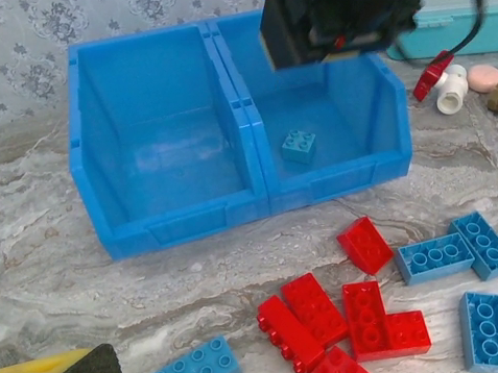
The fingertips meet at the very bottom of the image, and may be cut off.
(1) In the photo, does the light blue brick seen at (x=442, y=256) appear to the left of the hand?
Solution: no
(2) What is the forward (approach-axis) distance from the jaw tips to the light blue brick seen at (x=442, y=256)?
Solution: 257 mm
